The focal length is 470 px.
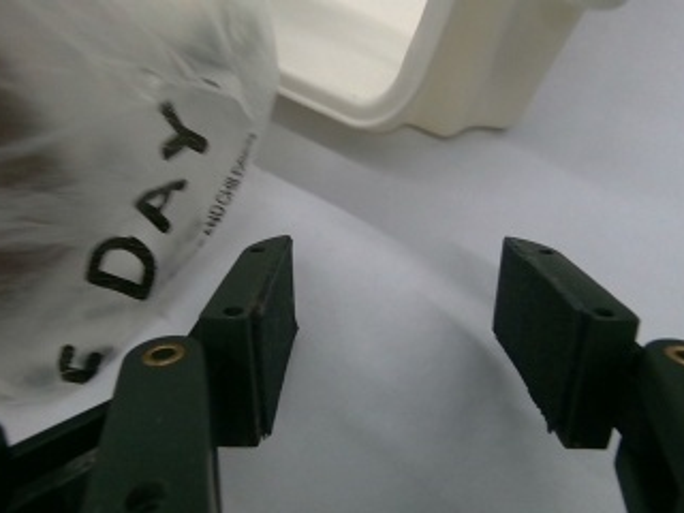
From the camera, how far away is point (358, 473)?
0.314 feet

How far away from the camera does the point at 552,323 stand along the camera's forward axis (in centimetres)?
7.4

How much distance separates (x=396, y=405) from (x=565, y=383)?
0.139ft

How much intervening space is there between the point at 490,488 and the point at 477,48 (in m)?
0.101

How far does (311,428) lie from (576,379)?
55 mm

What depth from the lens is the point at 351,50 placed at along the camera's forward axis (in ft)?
0.552

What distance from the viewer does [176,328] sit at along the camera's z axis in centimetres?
10.9

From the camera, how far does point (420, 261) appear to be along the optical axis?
0.123 meters

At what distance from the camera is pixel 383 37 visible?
0.570ft

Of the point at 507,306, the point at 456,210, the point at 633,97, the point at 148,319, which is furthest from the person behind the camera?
the point at 633,97

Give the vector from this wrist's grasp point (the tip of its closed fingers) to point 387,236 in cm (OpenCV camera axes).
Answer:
(0.0, -1.2, 1.5)

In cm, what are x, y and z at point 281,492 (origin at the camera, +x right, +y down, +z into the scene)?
(-1.2, 4.7, 9.3)

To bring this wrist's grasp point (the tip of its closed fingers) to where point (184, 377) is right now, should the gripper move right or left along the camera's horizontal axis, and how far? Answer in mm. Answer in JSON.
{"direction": "left", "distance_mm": 33}

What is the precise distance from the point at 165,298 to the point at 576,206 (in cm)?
11.8

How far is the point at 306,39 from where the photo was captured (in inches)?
6.68

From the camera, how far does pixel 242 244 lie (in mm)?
122

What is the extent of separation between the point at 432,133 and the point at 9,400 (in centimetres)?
13.0

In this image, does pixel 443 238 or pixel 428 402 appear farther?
pixel 443 238

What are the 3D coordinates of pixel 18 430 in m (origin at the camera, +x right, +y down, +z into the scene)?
(-0.065, 0.035, 0.095)

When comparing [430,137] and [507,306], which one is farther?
[430,137]

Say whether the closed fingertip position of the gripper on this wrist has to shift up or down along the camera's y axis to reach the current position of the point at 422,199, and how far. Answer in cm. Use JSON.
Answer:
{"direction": "up", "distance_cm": 2.3}

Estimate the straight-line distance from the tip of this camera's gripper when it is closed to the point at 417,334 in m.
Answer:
0.014

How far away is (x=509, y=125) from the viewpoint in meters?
0.148

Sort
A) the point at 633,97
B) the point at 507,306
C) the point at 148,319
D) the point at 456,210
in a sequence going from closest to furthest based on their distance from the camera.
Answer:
the point at 507,306 < the point at 148,319 < the point at 456,210 < the point at 633,97

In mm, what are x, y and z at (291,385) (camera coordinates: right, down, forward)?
(-11, 29, 104)

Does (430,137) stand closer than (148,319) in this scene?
No

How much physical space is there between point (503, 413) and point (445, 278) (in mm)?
36
